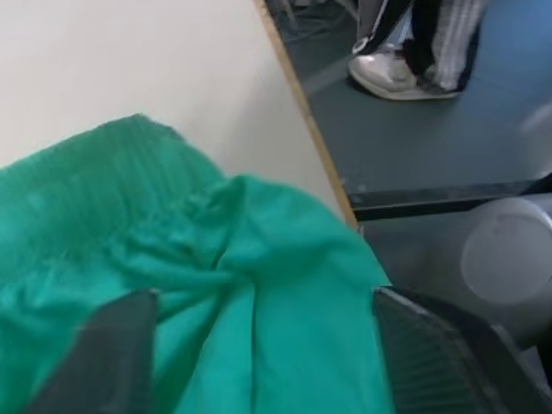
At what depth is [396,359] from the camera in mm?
91

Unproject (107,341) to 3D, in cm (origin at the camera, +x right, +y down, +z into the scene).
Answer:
(-2.2, 1.8, 7.4)

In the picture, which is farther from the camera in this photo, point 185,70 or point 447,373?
point 185,70

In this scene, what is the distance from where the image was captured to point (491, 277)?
373 mm

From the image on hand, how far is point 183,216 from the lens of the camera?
137 mm

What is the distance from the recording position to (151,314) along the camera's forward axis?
8.4cm

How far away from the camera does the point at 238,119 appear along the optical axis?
0.219 metres

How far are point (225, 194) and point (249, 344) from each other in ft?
0.117

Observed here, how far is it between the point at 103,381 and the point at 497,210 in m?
0.355

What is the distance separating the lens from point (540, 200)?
1.241 ft

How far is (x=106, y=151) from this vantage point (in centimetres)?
14.2

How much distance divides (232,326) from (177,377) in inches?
0.68

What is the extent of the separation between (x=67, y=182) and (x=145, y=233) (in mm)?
23

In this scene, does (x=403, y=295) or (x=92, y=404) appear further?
(x=403, y=295)

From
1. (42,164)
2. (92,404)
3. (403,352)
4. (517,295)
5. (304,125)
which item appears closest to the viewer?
(92,404)

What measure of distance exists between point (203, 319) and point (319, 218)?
0.036m

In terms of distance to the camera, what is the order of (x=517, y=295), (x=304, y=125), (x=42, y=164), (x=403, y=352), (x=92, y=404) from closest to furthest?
1. (x=92, y=404)
2. (x=403, y=352)
3. (x=42, y=164)
4. (x=304, y=125)
5. (x=517, y=295)

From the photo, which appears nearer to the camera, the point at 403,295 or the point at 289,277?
the point at 403,295

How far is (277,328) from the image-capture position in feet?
0.443

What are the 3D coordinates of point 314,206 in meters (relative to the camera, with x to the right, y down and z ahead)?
(0.009, 0.000, 0.140)

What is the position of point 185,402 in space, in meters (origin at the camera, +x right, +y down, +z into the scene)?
(-0.020, 0.042, 0.122)

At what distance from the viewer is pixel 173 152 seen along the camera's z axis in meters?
0.146
